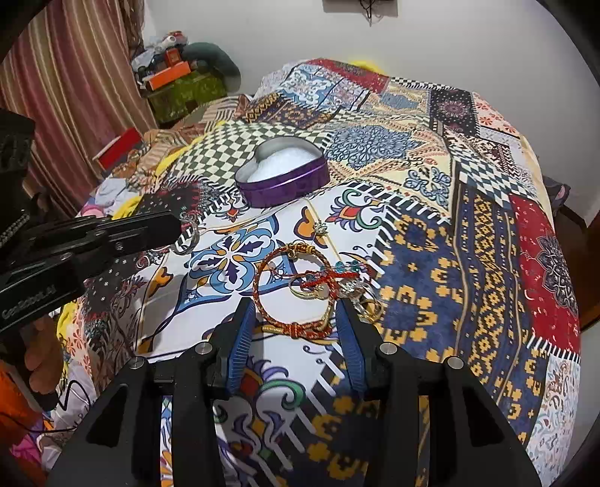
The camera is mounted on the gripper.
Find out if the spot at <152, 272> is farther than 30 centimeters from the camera Nope
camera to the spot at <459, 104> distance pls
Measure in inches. 17.1 inches
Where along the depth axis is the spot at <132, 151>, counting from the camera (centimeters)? 76.6 centimeters
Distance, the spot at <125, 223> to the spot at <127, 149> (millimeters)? 1219 millimeters
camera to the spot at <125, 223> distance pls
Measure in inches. 4.0 inches
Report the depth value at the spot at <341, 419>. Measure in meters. 0.079 meters
